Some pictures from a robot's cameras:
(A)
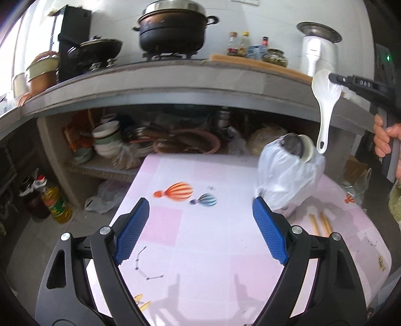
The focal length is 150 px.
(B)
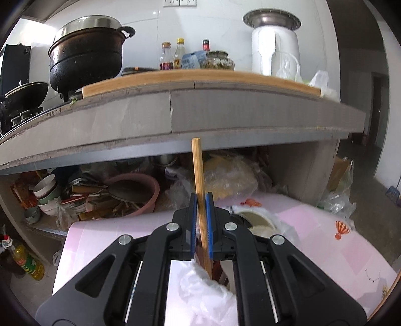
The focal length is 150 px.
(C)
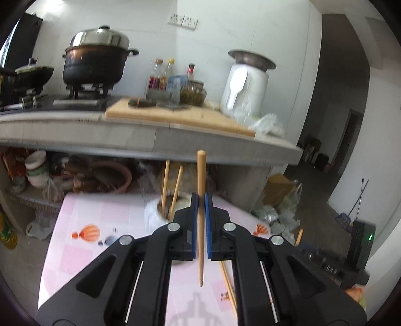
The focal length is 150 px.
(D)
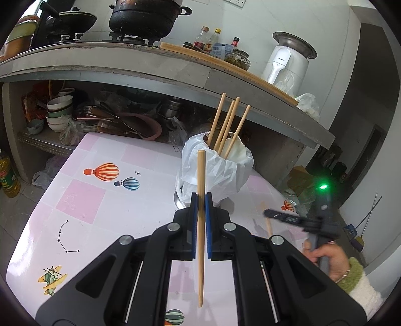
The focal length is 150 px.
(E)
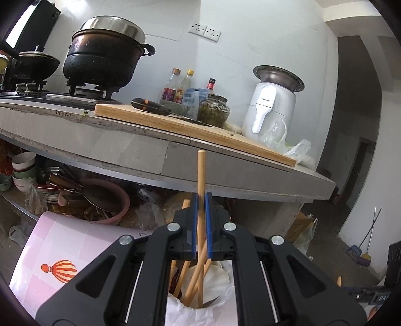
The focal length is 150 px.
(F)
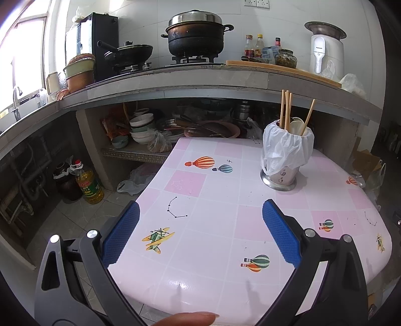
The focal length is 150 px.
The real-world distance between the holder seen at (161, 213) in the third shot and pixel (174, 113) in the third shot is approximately 26.5 centimetres.
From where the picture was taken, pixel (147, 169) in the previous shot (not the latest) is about 23.0 centimetres away.
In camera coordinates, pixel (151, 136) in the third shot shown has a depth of 35.8 centimetres.
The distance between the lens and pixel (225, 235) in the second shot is 7.4 centimetres.
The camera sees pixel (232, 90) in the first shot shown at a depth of 33.0 centimetres.
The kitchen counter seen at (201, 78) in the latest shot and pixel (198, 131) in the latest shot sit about 30.8 centimetres from each other.
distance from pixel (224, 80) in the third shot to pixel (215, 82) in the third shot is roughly 6.2 centimetres
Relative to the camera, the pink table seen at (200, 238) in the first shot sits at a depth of 27.0 centimetres.
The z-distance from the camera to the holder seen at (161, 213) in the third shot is 29.3 centimetres.
